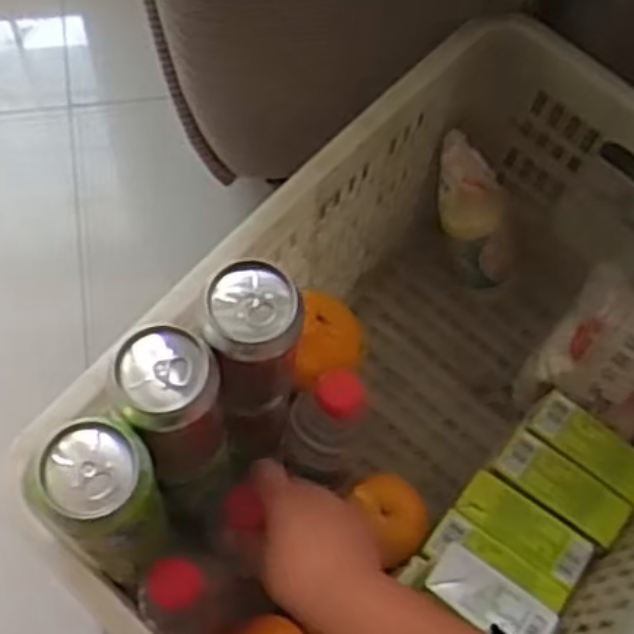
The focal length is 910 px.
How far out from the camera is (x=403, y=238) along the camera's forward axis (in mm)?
899

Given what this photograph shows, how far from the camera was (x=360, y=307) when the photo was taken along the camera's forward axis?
92.2cm

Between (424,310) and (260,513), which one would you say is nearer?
(260,513)

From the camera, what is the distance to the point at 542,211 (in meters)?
0.836

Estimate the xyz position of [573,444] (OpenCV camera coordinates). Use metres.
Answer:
(0.195, 0.098, 0.698)

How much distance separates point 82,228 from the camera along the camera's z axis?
925 mm

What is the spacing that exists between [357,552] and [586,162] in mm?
429

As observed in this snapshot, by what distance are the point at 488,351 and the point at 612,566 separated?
278 mm

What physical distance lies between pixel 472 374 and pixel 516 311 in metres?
0.076

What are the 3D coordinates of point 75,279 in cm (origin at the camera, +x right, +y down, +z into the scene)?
(-24.3, -3.8, 90.5)

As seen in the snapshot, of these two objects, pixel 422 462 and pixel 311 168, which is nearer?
pixel 311 168

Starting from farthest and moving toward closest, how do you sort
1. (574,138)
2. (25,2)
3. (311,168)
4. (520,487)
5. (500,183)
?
1. (25,2)
2. (500,183)
3. (574,138)
4. (520,487)
5. (311,168)

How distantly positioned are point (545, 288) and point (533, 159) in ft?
0.433

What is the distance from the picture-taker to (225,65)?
74.1 cm

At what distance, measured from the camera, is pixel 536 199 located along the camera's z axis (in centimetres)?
83.3

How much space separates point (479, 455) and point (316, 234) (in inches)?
10.07

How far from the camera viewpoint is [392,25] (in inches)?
26.81

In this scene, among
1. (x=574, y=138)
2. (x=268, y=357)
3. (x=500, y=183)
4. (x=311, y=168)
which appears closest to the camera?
(x=268, y=357)

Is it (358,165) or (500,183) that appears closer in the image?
(358,165)

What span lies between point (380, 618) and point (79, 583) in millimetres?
177

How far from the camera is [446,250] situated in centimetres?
87.8

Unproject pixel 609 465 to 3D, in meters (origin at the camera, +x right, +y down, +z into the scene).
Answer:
(0.233, 0.118, 0.729)

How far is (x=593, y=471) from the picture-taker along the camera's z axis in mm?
699
